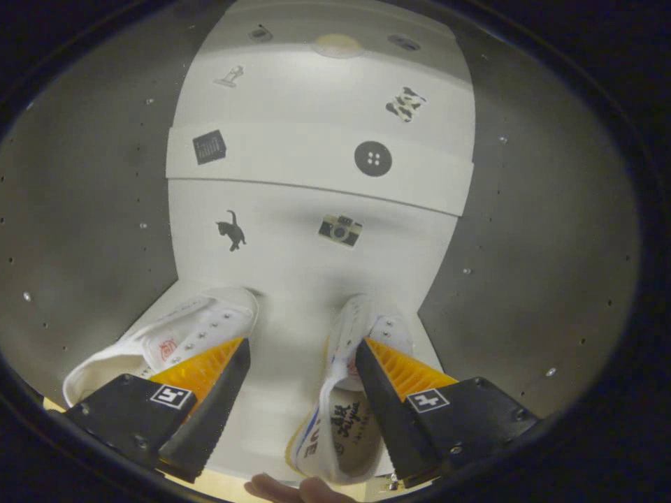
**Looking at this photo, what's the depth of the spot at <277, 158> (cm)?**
around 18.7 cm

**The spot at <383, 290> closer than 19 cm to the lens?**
no

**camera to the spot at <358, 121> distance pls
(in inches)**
around 6.8 in

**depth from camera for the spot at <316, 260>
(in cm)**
around 23.7 cm

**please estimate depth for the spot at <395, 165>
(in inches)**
around 7.7 in

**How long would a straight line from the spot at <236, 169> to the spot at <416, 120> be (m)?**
around 0.186 m

